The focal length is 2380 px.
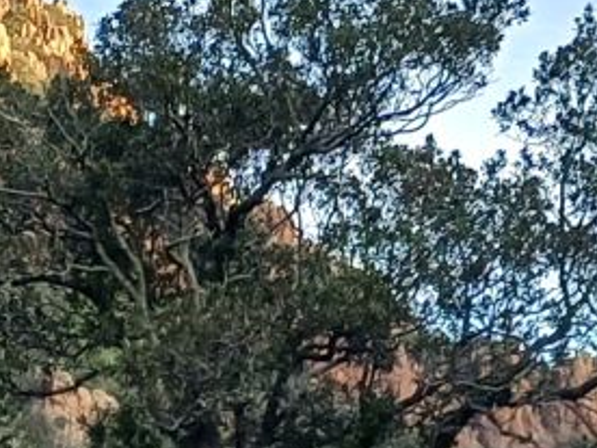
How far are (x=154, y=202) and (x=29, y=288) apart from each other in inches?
38.5

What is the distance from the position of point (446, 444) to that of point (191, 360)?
6.71 ft

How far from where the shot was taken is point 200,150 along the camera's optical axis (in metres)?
15.2

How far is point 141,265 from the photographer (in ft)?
49.1

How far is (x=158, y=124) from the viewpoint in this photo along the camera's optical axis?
1527cm

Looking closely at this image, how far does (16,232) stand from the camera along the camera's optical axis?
15.6 metres

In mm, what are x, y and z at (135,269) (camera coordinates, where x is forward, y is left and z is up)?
(15110, 1034, -286)

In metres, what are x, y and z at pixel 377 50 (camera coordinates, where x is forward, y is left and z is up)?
(15.27, -0.51, 1.11)

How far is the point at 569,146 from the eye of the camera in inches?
601

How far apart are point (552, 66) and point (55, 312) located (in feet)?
11.7

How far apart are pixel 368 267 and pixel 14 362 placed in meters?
2.26

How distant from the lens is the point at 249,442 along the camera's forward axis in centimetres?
1434

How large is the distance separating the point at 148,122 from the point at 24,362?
1.77 metres

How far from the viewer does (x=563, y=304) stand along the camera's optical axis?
1498 centimetres

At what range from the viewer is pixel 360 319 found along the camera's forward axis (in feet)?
47.4

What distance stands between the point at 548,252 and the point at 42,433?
3460 millimetres

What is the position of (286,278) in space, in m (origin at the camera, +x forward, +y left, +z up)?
(14.73, 0.07, -0.33)

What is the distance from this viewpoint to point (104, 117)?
15663 millimetres
